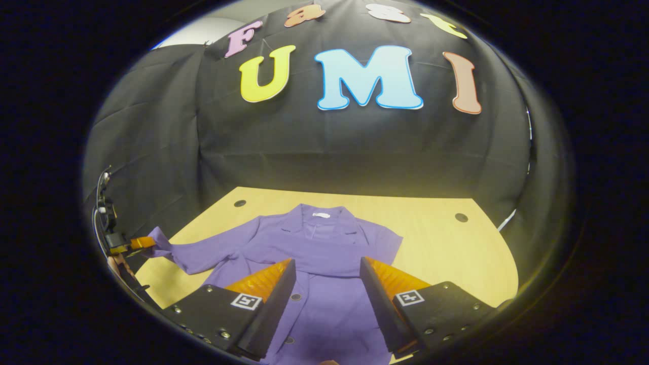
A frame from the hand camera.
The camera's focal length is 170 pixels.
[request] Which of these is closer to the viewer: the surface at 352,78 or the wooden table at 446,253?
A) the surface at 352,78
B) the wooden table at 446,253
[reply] B
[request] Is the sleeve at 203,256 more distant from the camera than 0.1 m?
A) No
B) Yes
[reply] B
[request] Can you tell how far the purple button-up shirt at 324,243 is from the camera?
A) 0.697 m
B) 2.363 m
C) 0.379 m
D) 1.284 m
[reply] C
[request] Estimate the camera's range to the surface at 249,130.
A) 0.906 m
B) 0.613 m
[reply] B
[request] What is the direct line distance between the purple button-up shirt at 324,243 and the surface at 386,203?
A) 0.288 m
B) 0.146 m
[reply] A
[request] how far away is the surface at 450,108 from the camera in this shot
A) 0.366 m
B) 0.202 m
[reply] A
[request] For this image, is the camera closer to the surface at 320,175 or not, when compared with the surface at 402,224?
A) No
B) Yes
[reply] A
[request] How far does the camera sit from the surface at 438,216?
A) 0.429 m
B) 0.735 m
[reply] A
